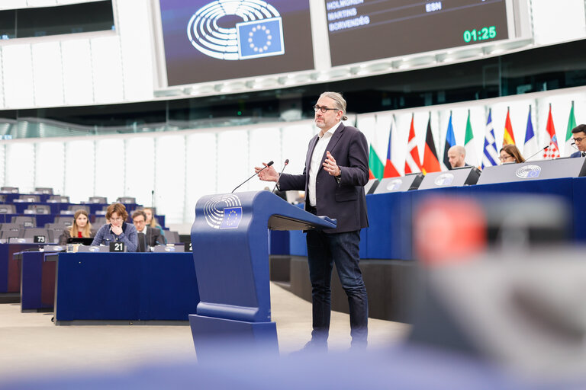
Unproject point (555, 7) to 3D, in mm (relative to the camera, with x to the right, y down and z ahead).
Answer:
(4839, -3473, 11445)

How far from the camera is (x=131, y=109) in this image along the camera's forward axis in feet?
57.9

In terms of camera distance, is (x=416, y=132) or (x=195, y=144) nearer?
(x=416, y=132)

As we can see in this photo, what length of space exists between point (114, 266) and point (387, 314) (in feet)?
7.87

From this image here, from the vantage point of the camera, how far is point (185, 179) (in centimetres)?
1731

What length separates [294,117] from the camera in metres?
15.5

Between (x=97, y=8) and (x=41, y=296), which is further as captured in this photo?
(x=97, y=8)

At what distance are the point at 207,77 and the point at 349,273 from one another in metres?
11.8

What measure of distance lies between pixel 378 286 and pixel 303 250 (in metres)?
1.88

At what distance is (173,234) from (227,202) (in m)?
6.83

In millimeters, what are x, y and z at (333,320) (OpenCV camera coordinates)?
(362, 1112, 5492)

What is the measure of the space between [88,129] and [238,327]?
16897 millimetres

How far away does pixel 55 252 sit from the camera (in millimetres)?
6355

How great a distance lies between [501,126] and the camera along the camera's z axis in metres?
12.6

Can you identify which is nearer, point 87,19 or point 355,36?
point 355,36

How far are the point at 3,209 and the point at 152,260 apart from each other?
25.5ft

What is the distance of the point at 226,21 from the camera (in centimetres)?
1383

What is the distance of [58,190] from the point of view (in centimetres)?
1842

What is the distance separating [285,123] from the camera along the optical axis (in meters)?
15.6

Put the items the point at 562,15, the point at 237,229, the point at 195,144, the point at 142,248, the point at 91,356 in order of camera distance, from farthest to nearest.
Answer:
the point at 195,144 > the point at 562,15 > the point at 142,248 > the point at 91,356 > the point at 237,229

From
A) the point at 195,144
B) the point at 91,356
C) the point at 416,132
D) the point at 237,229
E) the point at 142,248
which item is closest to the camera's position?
the point at 237,229

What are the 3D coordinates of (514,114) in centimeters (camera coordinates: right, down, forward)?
(443, -161, 1240)

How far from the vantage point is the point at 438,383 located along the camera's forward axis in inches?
30.3
